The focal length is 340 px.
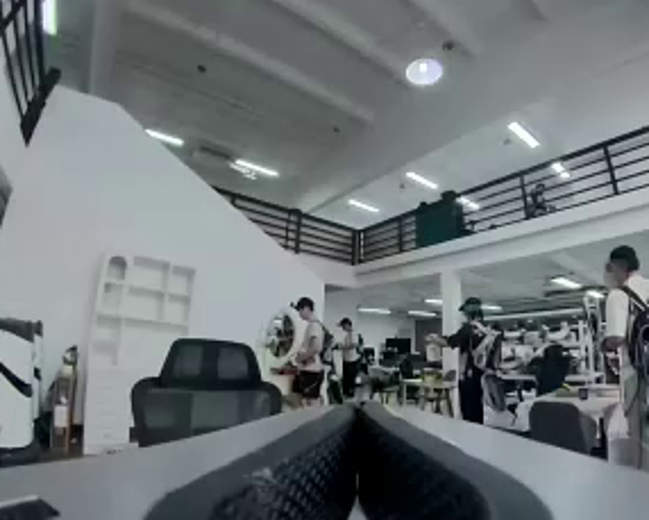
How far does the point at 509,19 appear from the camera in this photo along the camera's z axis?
469.5 cm

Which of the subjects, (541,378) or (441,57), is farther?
(441,57)

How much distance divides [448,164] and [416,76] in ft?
7.590

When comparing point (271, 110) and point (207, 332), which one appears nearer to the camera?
point (207, 332)

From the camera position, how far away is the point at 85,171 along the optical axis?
12.123 feet

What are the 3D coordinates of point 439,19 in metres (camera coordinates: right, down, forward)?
(1.882, -4.099, 4.841)

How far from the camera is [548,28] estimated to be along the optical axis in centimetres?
456.7

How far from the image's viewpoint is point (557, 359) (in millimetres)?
3822

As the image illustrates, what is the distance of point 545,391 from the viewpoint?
3724mm

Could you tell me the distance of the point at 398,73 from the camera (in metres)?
6.113

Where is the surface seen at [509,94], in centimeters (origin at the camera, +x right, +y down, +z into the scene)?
(330.7, -299.1, 524.6)

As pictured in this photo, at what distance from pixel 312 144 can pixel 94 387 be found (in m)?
6.833

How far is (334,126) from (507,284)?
513.0cm

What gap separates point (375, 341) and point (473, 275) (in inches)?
97.02

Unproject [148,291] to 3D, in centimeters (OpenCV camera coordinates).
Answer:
(-206.8, 38.7, 387.7)

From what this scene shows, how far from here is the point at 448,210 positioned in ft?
20.143

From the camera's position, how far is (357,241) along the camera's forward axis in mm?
7986

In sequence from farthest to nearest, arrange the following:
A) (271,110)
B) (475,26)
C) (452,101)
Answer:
(271,110)
(452,101)
(475,26)

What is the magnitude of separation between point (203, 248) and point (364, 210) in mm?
4741

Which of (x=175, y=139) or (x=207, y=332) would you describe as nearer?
(x=207, y=332)

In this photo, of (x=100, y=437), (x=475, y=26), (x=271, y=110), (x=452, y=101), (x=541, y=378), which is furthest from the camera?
(x=271, y=110)

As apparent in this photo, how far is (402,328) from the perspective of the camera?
6896mm

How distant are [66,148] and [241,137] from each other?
15.475ft
